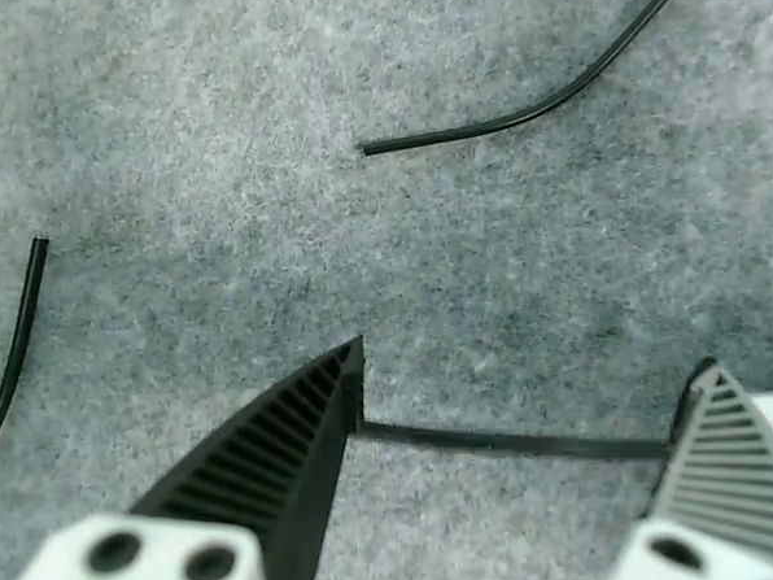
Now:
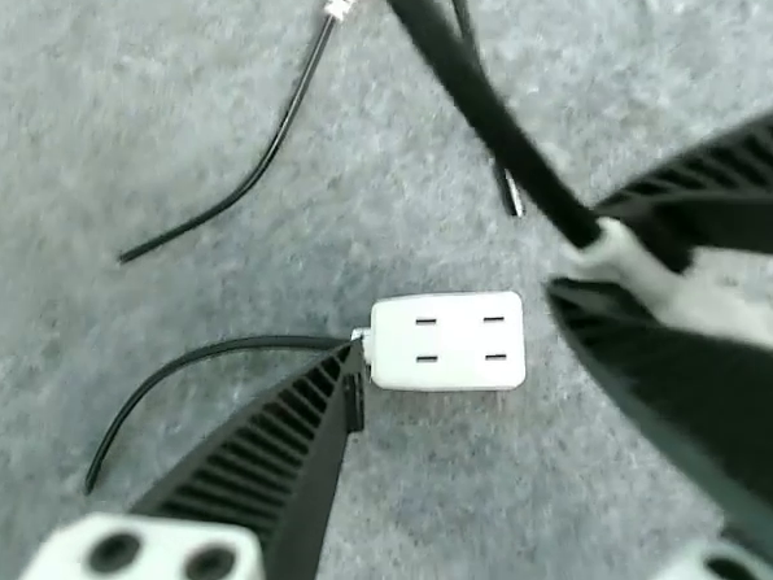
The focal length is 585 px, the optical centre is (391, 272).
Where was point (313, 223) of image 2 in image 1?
[629, 179]
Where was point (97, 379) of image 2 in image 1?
[302, 286]
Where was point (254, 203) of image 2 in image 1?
[556, 127]
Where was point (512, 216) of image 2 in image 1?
out of view
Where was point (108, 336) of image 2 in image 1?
[326, 238]
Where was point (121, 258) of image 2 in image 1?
[363, 149]
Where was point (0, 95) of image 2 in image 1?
out of view
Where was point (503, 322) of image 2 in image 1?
out of view
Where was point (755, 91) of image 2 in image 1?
out of view
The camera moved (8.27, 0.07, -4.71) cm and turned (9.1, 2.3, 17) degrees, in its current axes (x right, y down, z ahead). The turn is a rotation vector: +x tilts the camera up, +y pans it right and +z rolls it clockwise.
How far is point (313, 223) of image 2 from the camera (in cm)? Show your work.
Same point in image 1: (629, 179)
Lens distortion: small
Corrected for the turn = (629, 179) rotated by (-9.1, -2.3, -17) degrees = (575, 212)
Shift in x = 575 − 313 = 262 px
Pixels from centre = 575 − 391 = 184 px
Depth = (focal length × move right − pixels from centre × move ahead) ÷ shift = (585 × 8.27 − 184 × (-4.71)) ÷ 262 = (4837.95 − (-866.64)) ÷ 262 = 5704.59 ÷ 262 = 21.8 cm
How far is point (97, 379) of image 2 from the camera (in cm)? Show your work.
Same point in image 1: (302, 286)
Lens distortion: small
Corrected for the turn = (302, 286) rotated by (-9.1, -2.3, -17) degrees = (298, 409)
Shift in x = 298 − 97 = 201 px
Pixels from centre = 298 − 391 = -93 px
Depth = (focal length × move right − pixels from centre × move ahead) ÷ shift = (585 × 8.27 − (-93) × (-4.71)) ÷ 201 = (4837.95 − 438.03) ÷ 201 = 4399.92 ÷ 201 = 21.9 cm
